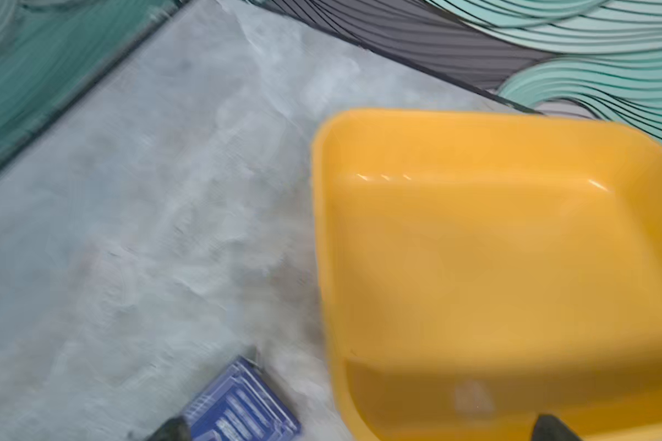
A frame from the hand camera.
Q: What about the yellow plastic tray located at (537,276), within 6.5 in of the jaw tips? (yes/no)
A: no
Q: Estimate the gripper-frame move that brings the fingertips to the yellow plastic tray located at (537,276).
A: right by 6.4 in; down by 4.4 in; forward by 8.6 in
